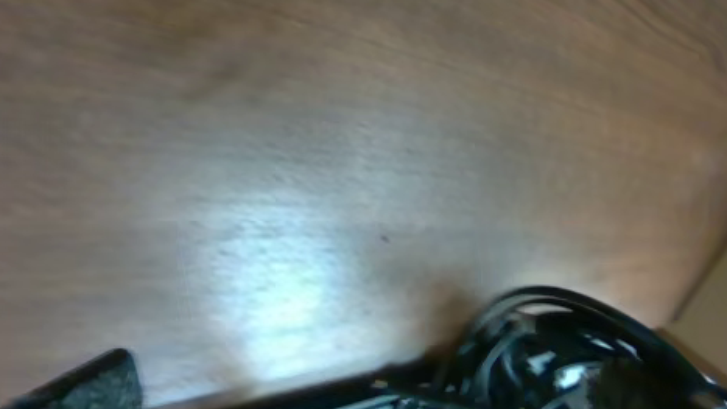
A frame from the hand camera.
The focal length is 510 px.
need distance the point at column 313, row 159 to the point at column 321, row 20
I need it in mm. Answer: 72
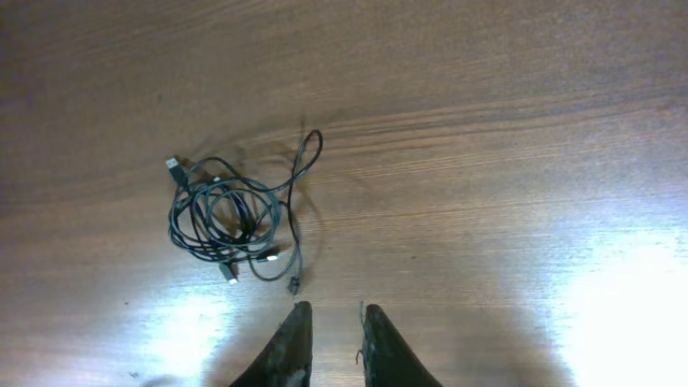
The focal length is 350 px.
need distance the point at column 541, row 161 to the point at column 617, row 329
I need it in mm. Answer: 182
